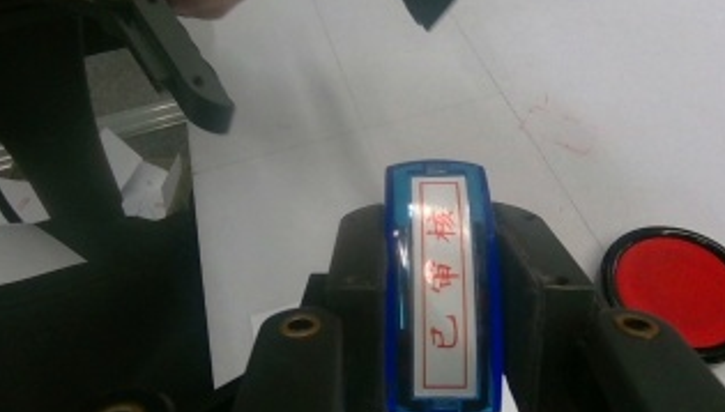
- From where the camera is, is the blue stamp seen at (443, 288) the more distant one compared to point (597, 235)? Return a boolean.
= false
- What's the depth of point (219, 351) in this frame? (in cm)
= 23.9
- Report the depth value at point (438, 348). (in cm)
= 7.9
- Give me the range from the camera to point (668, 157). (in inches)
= 10.9
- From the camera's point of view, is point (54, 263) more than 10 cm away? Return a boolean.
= true
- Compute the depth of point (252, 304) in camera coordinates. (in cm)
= 25.2
